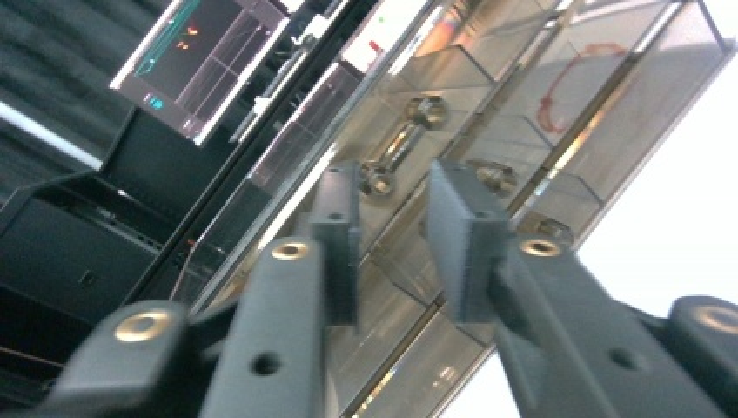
Tell me the distance from the camera to the surface at (32, 72).
Options: 152.2 cm | 73.8 cm

152.2 cm

Tell me the distance from the camera to the surface at (415, 333).
Options: 3.8 cm | 7.4 cm | 2.0 cm | 14.2 cm

14.2 cm

Tell me the distance from the camera to the surface at (25, 380).
Options: 449.8 cm | 278.9 cm | 173.0 cm | 107.3 cm

107.3 cm

Tell me the distance from the camera to the surface at (35, 168).
Options: 51.0 cm | 160.6 cm | 28.7 cm | 90.5 cm

160.6 cm

Tell me the distance from the camera to the surface at (54, 349).
Options: 341.9 cm | 114.8 cm | 198.1 cm | 66.5 cm

114.8 cm

Tell me the distance from the camera to the surface at (25, 126).
Options: 393.7 cm | 156.3 cm | 248.1 cm

156.3 cm

How far does the surface at (557, 199) lie from the point of view of this shot?
Options: 9.2 cm | 34.9 cm | 22.3 cm | 14.3 cm

14.3 cm

